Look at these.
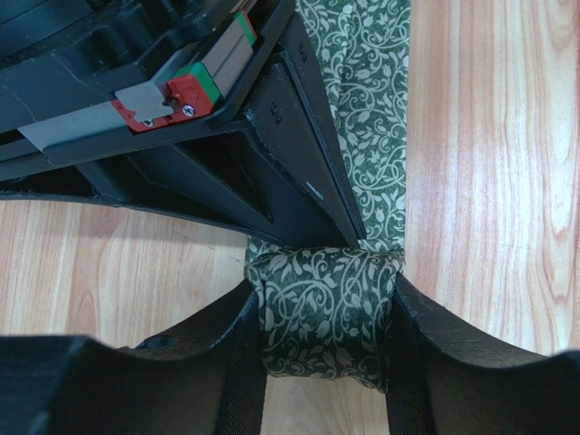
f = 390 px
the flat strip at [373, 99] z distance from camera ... 14.9 cm.
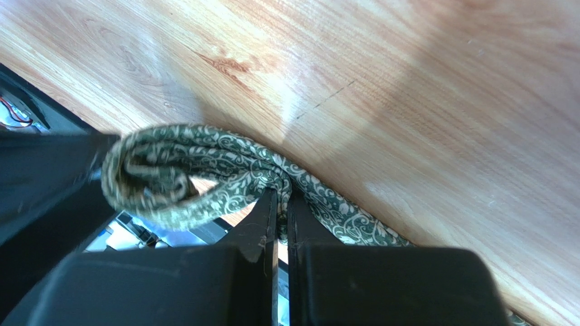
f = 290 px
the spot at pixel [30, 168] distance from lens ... 11.8 cm.
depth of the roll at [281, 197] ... 12.9 cm.
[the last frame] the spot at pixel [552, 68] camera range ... 5.5 cm.
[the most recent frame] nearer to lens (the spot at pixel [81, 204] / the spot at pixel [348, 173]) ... The spot at pixel [348, 173].
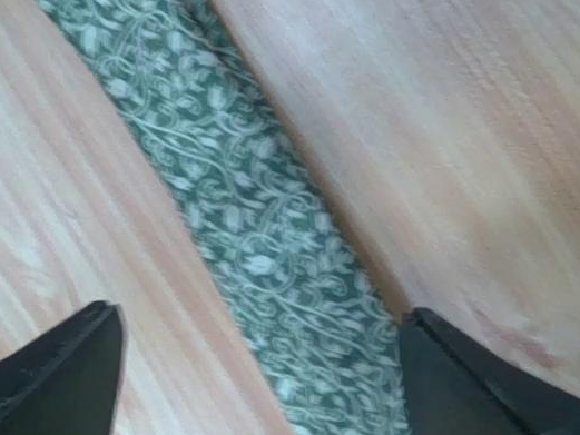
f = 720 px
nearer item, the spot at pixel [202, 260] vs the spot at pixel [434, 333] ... The spot at pixel [434, 333].
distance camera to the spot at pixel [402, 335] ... 15.6 cm.
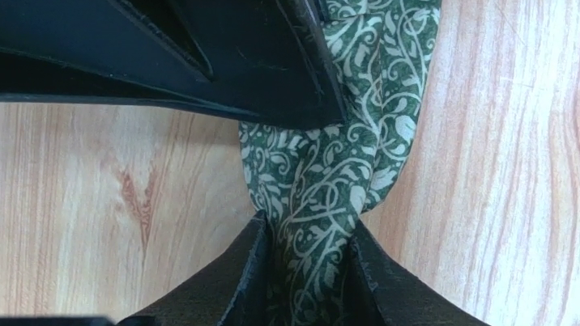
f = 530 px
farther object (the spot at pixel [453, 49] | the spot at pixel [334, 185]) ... The spot at pixel [453, 49].
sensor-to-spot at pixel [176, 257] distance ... 16.0 cm.
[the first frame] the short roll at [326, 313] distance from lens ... 11.1 cm.
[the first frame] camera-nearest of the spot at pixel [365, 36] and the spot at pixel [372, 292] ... The spot at pixel [372, 292].
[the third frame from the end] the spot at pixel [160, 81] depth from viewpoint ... 14.5 cm.
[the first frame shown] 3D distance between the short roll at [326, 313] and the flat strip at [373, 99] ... 8.4 cm.
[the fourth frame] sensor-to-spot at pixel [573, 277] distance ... 14.4 cm.
